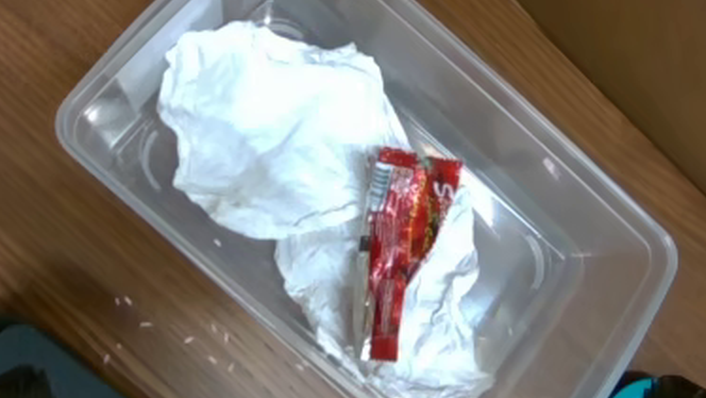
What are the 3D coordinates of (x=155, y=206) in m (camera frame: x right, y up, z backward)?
(-0.128, -0.005, -0.397)

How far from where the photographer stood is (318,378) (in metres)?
0.411

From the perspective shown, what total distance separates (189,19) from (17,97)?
13.8cm

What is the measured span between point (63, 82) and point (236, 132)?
0.394 feet

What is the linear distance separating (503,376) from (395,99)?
8.26 inches

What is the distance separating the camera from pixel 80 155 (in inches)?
11.64

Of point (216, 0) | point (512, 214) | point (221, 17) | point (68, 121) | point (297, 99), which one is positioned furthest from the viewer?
point (512, 214)

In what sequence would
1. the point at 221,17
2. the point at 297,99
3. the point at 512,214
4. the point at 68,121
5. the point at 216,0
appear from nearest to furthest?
the point at 68,121
the point at 216,0
the point at 221,17
the point at 297,99
the point at 512,214

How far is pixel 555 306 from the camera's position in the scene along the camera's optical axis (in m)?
0.447

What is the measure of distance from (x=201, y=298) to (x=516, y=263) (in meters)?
0.225

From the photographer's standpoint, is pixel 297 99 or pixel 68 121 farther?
pixel 297 99

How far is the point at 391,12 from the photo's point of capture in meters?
0.355

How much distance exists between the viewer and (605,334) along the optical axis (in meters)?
0.372

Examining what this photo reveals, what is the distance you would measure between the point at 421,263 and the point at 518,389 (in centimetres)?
12.1

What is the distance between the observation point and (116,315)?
388mm

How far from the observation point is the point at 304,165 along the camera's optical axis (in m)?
0.400

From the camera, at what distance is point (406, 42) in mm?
376

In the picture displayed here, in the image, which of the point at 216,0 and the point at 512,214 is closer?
the point at 216,0

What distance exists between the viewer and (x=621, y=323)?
14.14 inches

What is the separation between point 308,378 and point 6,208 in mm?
221

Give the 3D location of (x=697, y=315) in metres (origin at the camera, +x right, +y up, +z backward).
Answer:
(0.271, -0.092, -0.483)

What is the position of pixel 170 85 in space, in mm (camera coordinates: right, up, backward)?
(-109, 68, -363)

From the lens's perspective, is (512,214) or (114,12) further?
(512,214)
